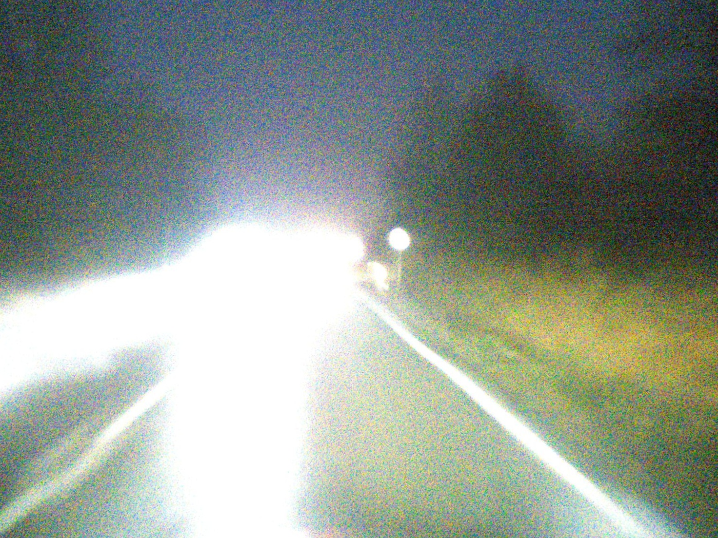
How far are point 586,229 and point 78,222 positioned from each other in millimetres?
24105

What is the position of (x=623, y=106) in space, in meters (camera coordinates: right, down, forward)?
(7.56, -4.43, 22.62)

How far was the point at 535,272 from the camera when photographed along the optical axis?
25.2m

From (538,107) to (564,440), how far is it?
36854 millimetres

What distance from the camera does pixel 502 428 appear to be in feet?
24.3

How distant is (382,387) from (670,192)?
12942 mm

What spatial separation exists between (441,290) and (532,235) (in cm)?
771

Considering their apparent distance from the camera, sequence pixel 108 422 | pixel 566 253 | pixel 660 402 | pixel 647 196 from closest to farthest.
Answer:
pixel 108 422, pixel 660 402, pixel 647 196, pixel 566 253

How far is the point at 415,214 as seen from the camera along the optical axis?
118ft

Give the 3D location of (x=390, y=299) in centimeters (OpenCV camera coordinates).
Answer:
(144, 135, 3620)

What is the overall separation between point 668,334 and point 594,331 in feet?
13.5

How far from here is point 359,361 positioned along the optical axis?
11.9 m

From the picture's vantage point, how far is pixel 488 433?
6.99 metres

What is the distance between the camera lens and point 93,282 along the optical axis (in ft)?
105

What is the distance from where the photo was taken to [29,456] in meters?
6.01

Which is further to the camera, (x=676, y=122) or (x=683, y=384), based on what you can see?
(x=676, y=122)

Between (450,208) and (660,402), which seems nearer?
(660,402)

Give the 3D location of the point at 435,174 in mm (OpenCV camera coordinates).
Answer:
(3465, -4100, 35739)

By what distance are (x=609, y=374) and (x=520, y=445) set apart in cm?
555

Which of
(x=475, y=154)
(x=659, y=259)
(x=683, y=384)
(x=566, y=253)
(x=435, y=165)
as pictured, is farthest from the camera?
(x=475, y=154)

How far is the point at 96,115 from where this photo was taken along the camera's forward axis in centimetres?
4056

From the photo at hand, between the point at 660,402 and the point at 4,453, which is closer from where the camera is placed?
the point at 4,453

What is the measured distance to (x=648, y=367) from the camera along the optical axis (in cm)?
1132
